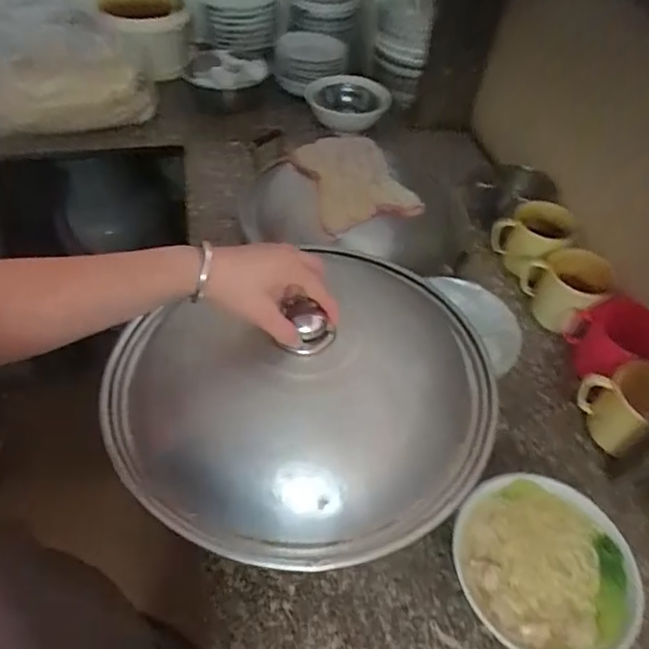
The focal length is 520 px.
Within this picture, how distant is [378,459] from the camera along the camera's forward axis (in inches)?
18.06

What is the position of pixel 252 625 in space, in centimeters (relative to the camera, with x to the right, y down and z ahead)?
(-7.4, 31.1, 53.4)

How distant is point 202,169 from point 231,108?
0.22 meters

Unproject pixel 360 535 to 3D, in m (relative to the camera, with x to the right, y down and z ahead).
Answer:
(0.031, 0.181, 0.445)

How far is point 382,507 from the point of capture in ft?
1.49

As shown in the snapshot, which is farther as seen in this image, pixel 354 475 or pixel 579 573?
pixel 579 573

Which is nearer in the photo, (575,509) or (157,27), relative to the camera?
(575,509)

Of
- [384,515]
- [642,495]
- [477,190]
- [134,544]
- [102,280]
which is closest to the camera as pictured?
[102,280]

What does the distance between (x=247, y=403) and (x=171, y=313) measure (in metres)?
0.13

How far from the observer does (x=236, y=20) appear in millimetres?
1336

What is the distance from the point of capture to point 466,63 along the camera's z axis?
1168mm

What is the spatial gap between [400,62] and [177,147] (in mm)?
521

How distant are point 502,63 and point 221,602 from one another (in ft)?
3.84

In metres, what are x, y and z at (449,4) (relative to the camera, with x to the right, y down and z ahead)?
(0.238, -0.610, 0.987)

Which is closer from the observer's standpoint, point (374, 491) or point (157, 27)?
point (374, 491)

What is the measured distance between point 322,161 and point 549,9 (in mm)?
540

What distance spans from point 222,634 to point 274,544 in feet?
0.56

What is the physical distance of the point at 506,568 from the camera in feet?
1.72

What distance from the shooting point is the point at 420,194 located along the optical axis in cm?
89.8

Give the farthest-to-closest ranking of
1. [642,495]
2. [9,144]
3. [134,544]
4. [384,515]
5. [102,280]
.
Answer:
1. [9,144]
2. [642,495]
3. [134,544]
4. [384,515]
5. [102,280]

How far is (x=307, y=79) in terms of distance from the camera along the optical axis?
46.52 inches

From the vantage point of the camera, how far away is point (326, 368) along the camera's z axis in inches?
18.55

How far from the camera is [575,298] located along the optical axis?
0.76m
